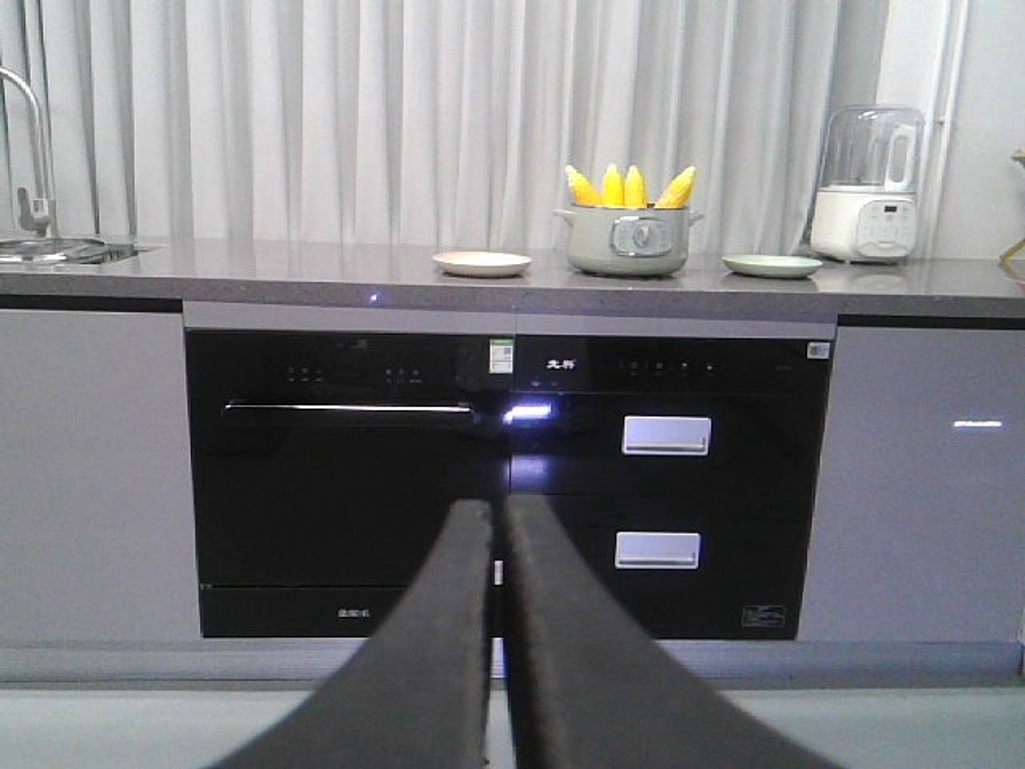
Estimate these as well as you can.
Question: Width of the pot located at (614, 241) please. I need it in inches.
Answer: Probably around 4.8 inches.

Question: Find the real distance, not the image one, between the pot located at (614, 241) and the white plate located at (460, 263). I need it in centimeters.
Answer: 31.4 centimeters

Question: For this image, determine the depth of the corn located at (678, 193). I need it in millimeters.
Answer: About 1567 millimeters from the camera.

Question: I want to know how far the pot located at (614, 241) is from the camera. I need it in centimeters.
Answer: That's 148.9 centimeters.

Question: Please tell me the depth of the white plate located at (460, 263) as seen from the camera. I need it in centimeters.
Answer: About 159.7 centimeters from the camera.

